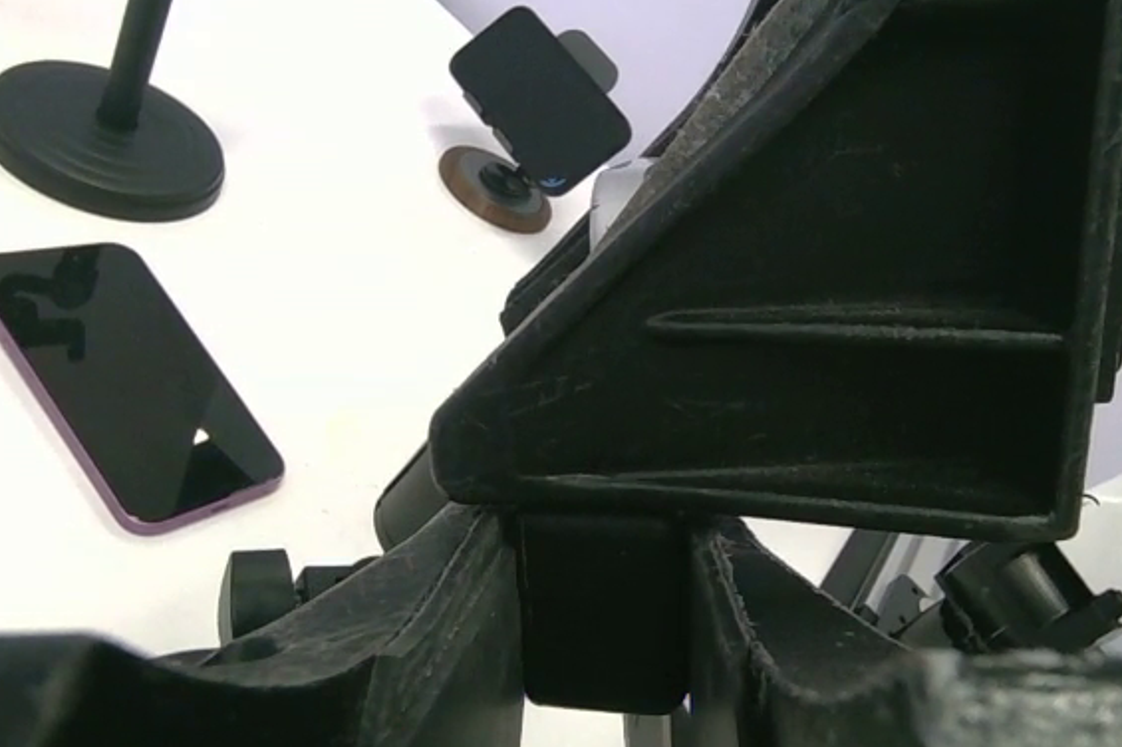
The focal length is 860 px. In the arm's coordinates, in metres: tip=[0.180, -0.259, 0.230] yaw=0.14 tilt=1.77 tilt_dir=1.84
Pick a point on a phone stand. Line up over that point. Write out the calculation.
Phone stand: at (88, 134)
Going straight down, the gripper lands: below the picture
Offset right in the picture ~ -0.204 m
Offset up in the picture ~ 0.310 m
Picture right, in the arm's axes = (cos(yaw), sin(yaw)) = (cos(0.14), sin(0.14)) = (0.990, 0.140)
Picture up, in the arm's axes = (-sin(yaw), cos(yaw)) = (-0.140, 0.990)
Move = offset right * picture right + offset up * picture up = -0.204 * (0.990, 0.140) + 0.310 * (-0.140, 0.990) = (-0.245, 0.278) m
Goal = tip + move = (0.180, -0.259) + (-0.245, 0.278) = (-0.065, 0.019) m
Length of the move = sqrt((-0.245)**2 + 0.278**2) = 0.371 m
Already lined up (within 0.02 m)? 0.371 >= 0.02, so no
